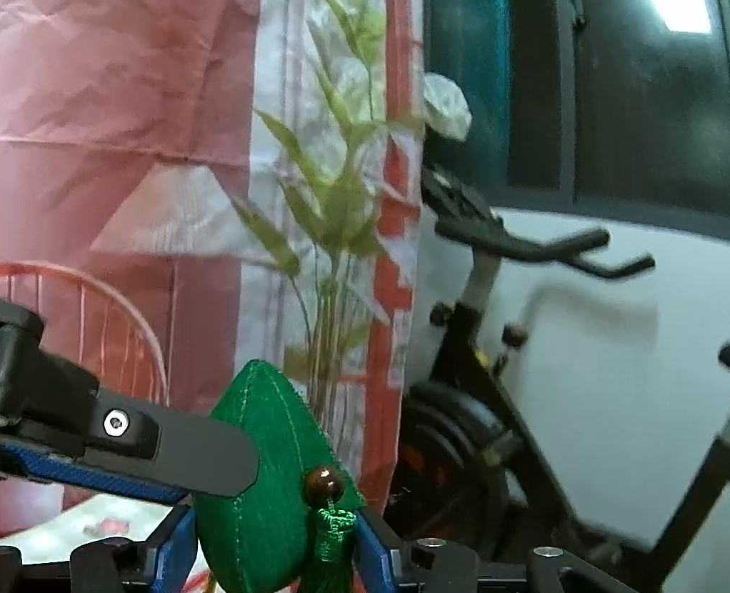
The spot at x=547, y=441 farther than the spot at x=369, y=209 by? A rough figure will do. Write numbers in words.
Eleven inches.
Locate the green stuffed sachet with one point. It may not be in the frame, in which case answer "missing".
x=261, y=486
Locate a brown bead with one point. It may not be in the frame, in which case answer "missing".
x=323, y=483
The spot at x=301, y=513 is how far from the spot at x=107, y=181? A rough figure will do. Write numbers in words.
Twenty-three inches.
